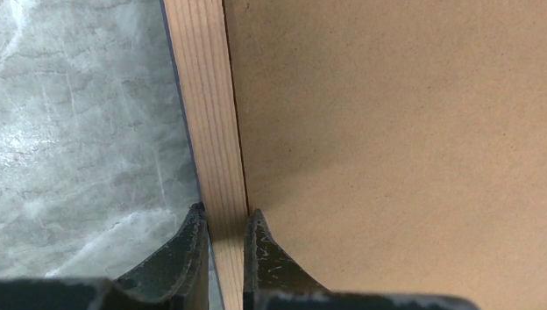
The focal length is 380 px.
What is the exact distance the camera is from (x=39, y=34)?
0.348 ft

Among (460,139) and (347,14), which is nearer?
(347,14)

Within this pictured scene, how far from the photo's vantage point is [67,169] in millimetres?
127

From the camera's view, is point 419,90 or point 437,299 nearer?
point 437,299

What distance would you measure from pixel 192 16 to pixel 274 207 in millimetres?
82

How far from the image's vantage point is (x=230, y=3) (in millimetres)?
115

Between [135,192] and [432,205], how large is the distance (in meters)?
0.139

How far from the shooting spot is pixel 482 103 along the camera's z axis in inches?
6.61

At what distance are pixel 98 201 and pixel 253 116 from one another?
0.066 m

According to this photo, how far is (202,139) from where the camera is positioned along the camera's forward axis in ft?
0.402

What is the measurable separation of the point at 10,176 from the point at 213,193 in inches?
2.73

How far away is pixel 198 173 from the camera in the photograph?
5.02 inches

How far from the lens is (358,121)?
0.493ft

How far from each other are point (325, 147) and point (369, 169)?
2.6cm

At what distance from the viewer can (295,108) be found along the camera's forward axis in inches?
5.46

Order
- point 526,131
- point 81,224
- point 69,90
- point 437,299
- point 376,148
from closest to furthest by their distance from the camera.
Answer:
1. point 437,299
2. point 69,90
3. point 81,224
4. point 376,148
5. point 526,131

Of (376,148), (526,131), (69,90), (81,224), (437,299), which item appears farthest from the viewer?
(526,131)

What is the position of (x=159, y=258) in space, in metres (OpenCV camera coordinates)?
(-0.028, 0.025, 0.089)

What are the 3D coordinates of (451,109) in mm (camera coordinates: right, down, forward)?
(74, -19, 164)

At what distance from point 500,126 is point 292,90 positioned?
0.106m

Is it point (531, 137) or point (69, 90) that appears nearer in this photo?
point (69, 90)

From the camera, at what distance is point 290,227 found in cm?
16.4

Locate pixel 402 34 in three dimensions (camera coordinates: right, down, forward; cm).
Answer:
(4.6, -4.3, 13.9)
